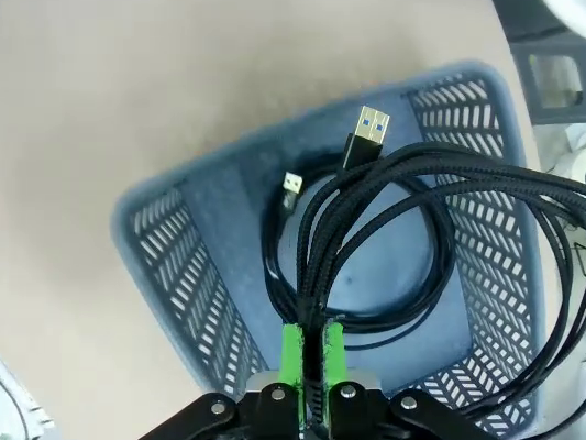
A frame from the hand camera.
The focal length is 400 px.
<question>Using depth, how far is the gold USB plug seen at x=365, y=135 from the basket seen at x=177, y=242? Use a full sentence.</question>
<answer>The segment joining the gold USB plug seen at x=365, y=135 and the basket seen at x=177, y=242 has a length of 16.4 cm.</answer>
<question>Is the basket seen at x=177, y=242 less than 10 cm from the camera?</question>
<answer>no</answer>
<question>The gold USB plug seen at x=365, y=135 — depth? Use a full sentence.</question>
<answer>Along the camera's viewing axis, the gold USB plug seen at x=365, y=135 is 14.5 cm out.</answer>
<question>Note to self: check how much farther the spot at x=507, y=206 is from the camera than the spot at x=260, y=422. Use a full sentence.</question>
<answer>Taking the spot at x=260, y=422 as the reference, the spot at x=507, y=206 is farther away by 14.0 cm.</answer>
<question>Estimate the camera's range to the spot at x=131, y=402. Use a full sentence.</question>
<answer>The depth of the spot at x=131, y=402 is 36.5 cm.</answer>
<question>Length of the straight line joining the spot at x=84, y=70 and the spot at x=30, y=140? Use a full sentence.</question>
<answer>Measured point to point, the spot at x=84, y=70 and the spot at x=30, y=140 are 7.8 cm apart.</answer>
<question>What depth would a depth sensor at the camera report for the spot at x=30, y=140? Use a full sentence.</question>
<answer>The camera depth at the spot at x=30, y=140 is 28.8 cm.</answer>
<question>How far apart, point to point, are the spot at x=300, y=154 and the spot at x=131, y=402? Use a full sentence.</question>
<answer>The real-world distance between the spot at x=300, y=154 and the spot at x=131, y=402 is approximately 30.5 cm.</answer>
